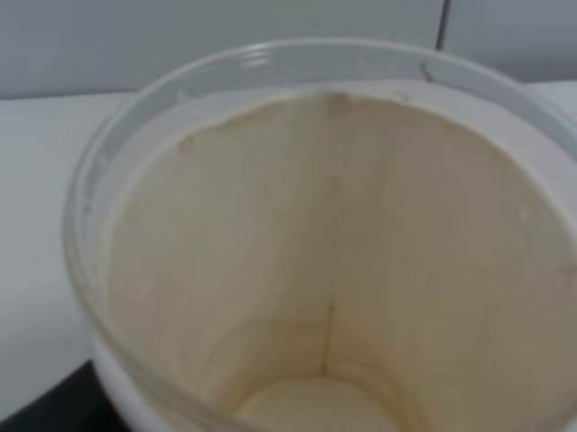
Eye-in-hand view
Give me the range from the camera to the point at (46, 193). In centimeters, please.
27.1 centimeters
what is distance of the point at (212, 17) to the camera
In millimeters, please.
376 millimeters
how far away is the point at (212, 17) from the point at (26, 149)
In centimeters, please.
15.4 centimeters
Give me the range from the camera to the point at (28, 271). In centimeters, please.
23.1 centimeters
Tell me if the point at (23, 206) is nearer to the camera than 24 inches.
yes
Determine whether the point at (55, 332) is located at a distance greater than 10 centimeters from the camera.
yes
